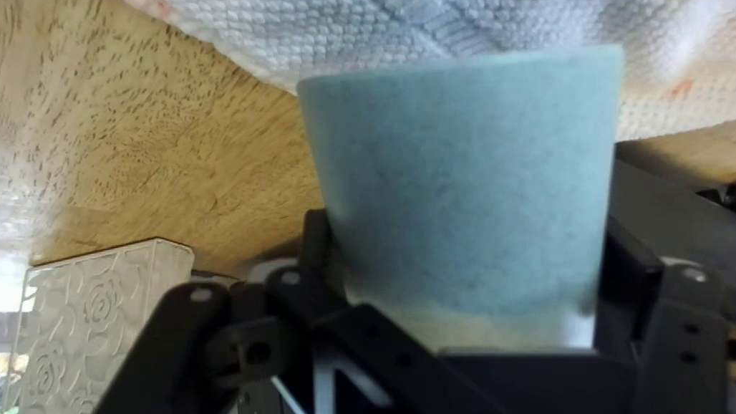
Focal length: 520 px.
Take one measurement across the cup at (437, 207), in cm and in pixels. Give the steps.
Real size ≈ 7.1 cm
Edge pixels: (327, 216), (607, 195)
Apparent size = √((607 − 327)² + (216 − 195)²) = 281 px
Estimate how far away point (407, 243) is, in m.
0.127
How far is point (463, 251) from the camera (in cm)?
12.3
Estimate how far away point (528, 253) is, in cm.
12.3
